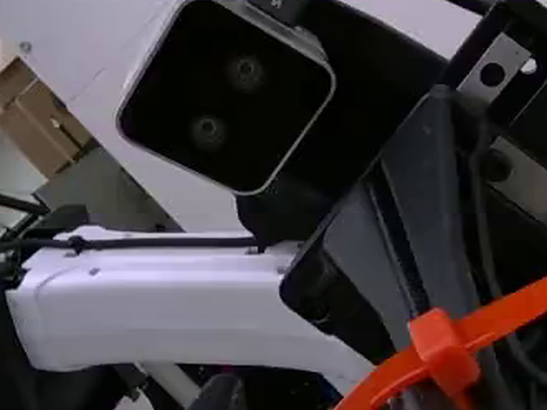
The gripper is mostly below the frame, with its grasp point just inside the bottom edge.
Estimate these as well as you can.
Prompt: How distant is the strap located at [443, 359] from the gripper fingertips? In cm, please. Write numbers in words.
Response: Two centimetres.

